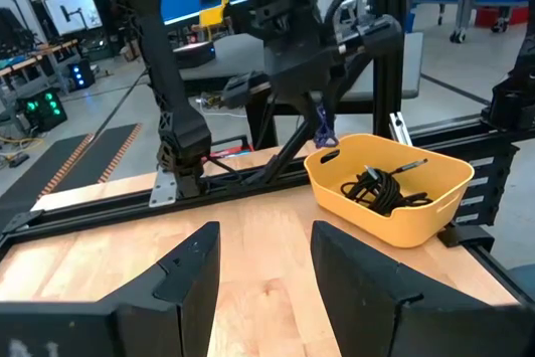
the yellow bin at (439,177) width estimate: 210 millimeters
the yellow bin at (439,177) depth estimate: 462 millimeters
